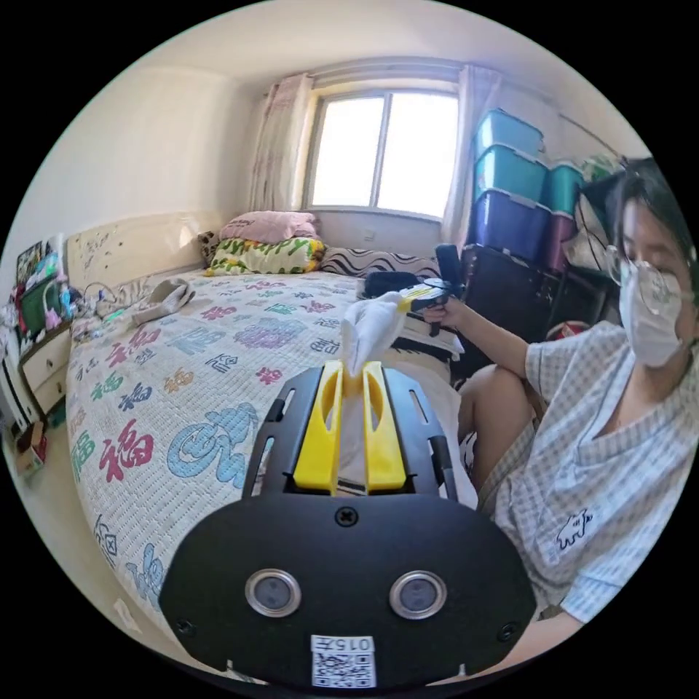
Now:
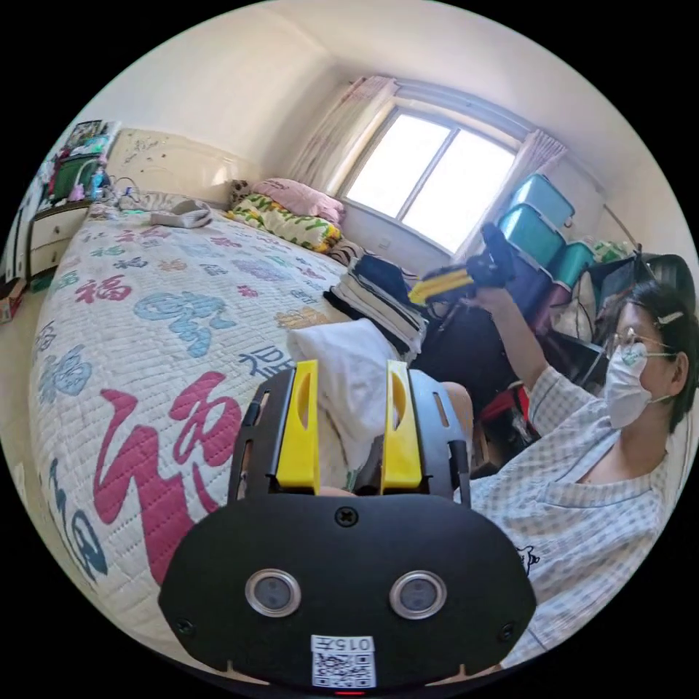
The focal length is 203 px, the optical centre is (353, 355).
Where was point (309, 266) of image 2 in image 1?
[311, 298]
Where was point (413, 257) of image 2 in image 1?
[403, 238]
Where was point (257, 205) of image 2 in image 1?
[231, 251]
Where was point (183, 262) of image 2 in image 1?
[186, 370]
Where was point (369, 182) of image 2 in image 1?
[328, 181]
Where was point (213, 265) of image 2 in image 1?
[219, 356]
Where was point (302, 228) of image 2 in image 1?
[285, 255]
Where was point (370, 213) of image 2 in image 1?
[344, 211]
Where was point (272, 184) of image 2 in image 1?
[237, 224]
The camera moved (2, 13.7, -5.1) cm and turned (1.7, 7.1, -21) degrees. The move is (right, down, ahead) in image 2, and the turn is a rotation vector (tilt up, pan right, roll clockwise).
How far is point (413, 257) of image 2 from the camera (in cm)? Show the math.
Same point in image 1: (403, 238)
Lens distortion: too large to triangulate
Depth ≈ 188.8 cm
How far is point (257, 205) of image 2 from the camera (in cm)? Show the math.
Same point in image 1: (231, 251)
Lens distortion: too large to triangulate
Depth ≈ 155.3 cm
